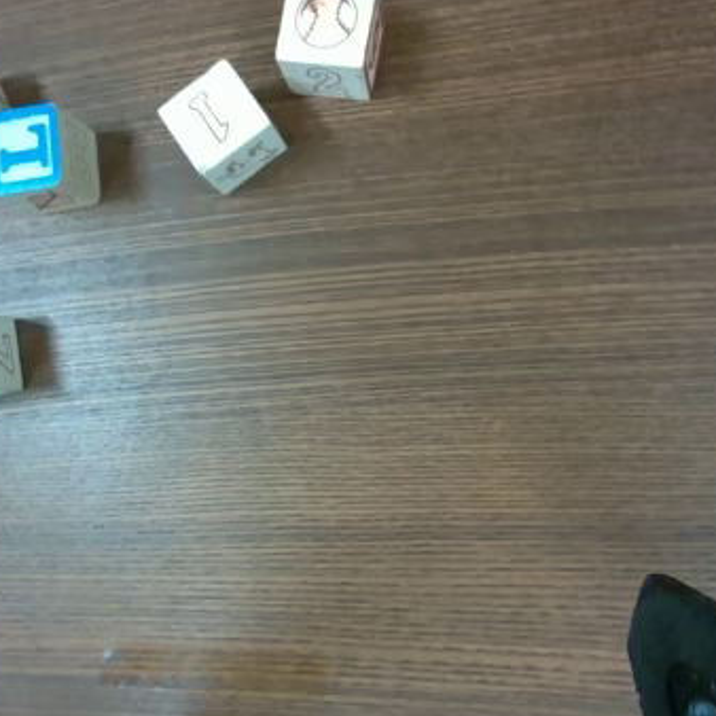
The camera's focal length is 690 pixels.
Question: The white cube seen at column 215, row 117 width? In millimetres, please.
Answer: approx. 29 mm

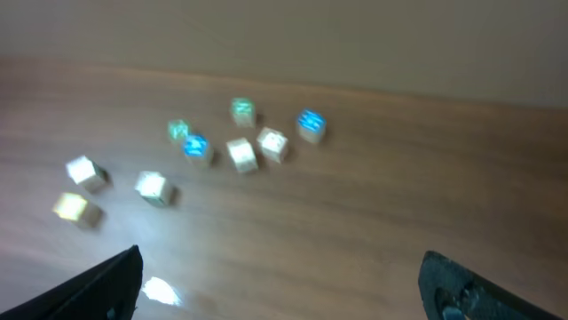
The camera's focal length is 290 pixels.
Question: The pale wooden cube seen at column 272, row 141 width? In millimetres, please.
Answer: approx. 48 mm

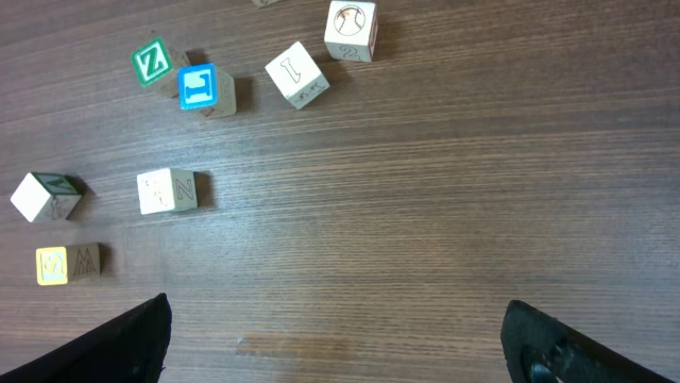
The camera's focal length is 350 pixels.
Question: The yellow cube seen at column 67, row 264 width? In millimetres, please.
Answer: approx. 27 mm

